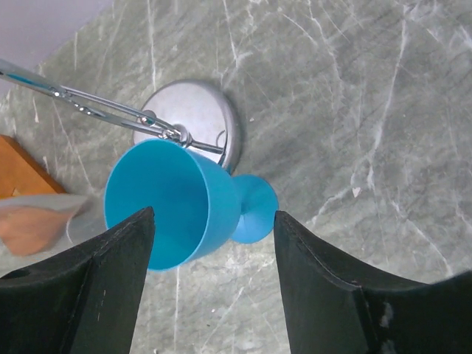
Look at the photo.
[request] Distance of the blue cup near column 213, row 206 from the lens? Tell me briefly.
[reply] The range from the camera to the blue cup near column 213, row 206 is 19.7 centimeters.
